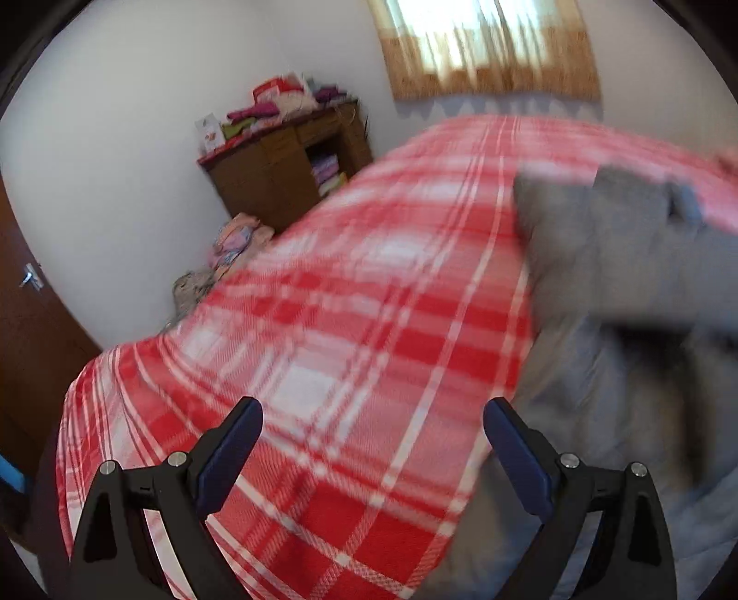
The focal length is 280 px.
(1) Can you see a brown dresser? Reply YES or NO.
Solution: YES
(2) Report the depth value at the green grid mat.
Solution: The camera can't see the green grid mat from here.
